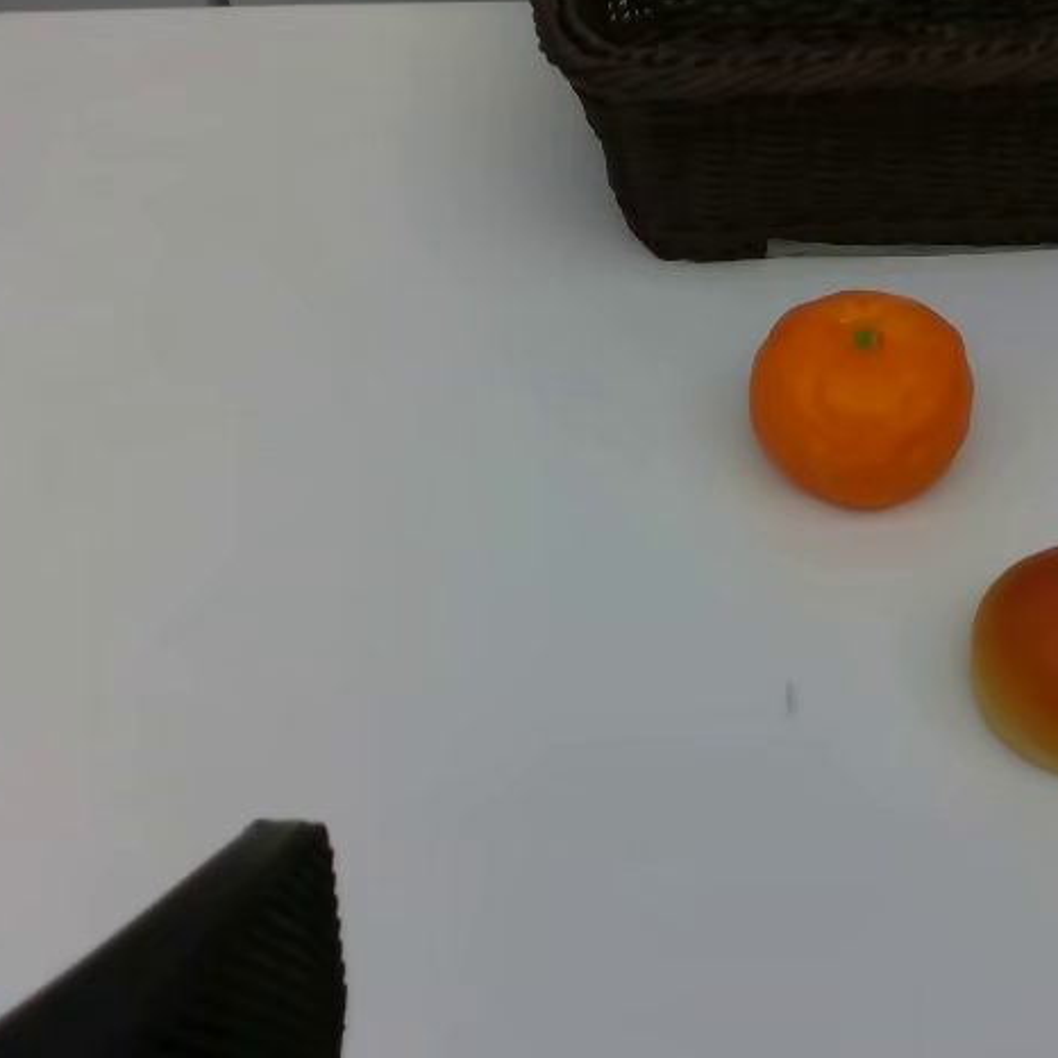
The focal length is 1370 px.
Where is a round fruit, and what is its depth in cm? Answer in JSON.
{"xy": [859, 378], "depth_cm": 41.5}
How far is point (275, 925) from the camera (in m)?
0.105
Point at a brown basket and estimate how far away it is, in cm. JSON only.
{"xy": [809, 105], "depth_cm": 44.0}
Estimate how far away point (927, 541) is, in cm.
43.0
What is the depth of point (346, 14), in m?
0.588
